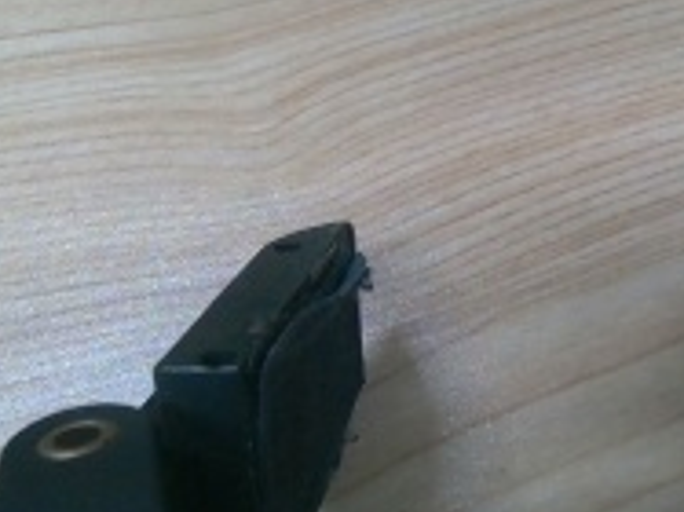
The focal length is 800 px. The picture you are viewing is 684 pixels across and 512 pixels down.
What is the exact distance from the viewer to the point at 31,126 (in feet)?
0.469

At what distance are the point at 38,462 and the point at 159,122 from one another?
0.080 metres

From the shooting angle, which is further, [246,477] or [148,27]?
[148,27]

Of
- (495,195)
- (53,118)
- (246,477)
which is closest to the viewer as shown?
(246,477)

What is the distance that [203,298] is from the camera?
4.83 inches

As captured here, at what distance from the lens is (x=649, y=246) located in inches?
4.48

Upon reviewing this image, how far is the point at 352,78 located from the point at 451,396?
59mm

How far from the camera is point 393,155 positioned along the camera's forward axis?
0.424ft

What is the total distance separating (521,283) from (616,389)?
21mm

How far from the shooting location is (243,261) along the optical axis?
0.124m

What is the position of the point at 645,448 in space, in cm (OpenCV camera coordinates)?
(4.0, 2.6, 10.1)

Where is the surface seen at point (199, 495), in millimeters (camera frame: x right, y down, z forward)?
(-12, 21, 74)

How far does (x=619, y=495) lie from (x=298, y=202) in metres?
0.065

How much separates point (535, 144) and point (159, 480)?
83mm

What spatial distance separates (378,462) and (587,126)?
6.3cm

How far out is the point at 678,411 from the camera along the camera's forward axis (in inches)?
4.01

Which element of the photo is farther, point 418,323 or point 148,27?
point 148,27

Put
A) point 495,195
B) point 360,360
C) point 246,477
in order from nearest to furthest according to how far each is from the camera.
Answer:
1. point 246,477
2. point 360,360
3. point 495,195

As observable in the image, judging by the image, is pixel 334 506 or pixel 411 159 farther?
pixel 411 159

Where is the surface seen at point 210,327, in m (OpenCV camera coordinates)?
(-0.012, 0.007, 0.078)

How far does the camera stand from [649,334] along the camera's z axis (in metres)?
0.108

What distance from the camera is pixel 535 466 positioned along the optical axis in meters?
0.103

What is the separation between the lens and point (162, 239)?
0.422 feet
